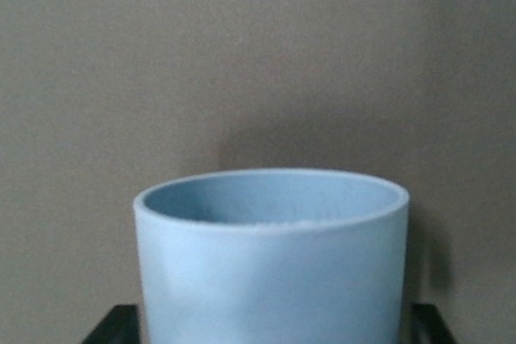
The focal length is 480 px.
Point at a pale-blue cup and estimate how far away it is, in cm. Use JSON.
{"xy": [273, 268], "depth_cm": 10.8}
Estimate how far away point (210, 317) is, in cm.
11.2
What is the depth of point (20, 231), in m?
0.195
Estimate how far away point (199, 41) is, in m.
0.181
